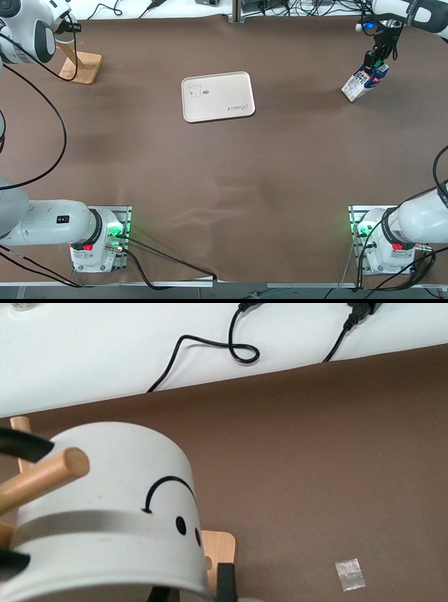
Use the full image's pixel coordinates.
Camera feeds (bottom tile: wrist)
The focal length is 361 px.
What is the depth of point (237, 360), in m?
0.548
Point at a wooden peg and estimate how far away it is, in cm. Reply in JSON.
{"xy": [26, 485], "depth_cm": 11.1}
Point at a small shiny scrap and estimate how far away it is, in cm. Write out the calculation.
Position in the image: (348, 573)
Edges: (345, 560), (354, 588)
Size in the image = √((354 - 345)² + (588 - 560)²) = 29 px
True size ≈ 2.9 cm
Depth = focal length × true size / size in the image = 361 × 2.9 / 29 = 36.1 cm
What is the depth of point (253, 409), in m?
0.500
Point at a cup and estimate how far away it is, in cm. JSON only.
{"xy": [105, 511], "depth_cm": 13.5}
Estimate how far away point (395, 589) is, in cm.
36.8
